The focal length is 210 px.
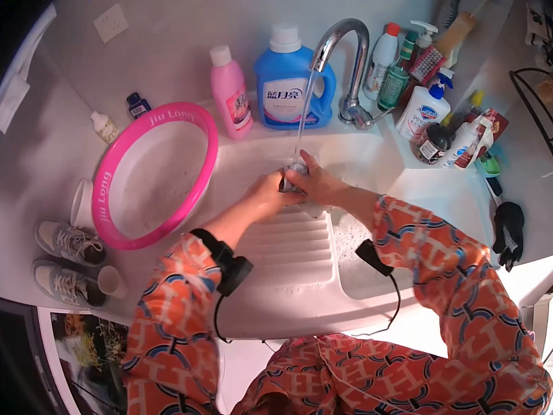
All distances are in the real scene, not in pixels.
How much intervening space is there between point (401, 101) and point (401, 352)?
549 millimetres

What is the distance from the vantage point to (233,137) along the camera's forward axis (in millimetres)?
506

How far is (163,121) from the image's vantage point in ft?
1.511

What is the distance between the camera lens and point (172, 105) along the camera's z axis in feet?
1.475

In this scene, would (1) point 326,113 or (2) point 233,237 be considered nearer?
(2) point 233,237

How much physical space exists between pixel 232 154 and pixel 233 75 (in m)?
0.197

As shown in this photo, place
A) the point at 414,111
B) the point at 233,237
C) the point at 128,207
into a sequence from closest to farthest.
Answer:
the point at 233,237, the point at 414,111, the point at 128,207

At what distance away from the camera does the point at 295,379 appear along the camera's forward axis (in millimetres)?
212

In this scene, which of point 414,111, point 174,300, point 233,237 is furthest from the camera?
point 414,111

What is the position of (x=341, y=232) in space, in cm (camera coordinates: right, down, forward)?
(16.5, 6.5, 52.5)

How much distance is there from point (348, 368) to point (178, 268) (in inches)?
10.69

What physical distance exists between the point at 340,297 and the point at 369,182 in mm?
347

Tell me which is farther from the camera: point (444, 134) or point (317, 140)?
point (317, 140)

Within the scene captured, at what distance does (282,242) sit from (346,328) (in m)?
0.213

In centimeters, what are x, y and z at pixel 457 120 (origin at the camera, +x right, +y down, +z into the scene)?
(42.5, -21.8, 33.7)

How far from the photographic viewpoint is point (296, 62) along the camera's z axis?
0.342m

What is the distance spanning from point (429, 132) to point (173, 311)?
526 millimetres

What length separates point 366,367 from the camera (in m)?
0.211

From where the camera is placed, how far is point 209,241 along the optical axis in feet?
0.906

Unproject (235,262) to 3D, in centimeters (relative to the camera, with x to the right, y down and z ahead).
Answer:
(-6.1, 8.1, 30.2)

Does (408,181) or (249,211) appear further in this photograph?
(408,181)

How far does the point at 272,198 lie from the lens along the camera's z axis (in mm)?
358

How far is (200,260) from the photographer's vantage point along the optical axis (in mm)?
250
